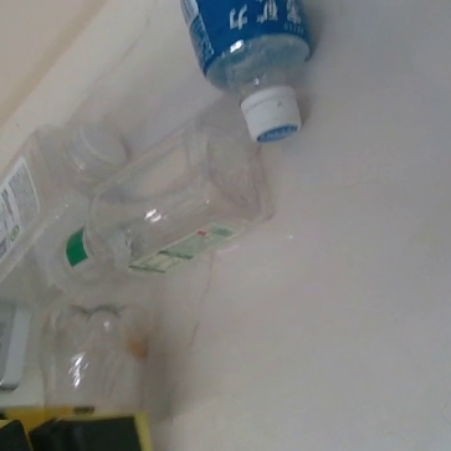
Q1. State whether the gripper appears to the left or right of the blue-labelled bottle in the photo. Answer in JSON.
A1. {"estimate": "right"}

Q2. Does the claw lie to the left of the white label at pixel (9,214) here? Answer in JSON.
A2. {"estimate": false}

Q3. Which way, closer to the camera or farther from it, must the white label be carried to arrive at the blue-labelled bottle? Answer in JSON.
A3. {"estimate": "closer"}

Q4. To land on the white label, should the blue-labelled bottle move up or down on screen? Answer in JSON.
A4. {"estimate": "down"}

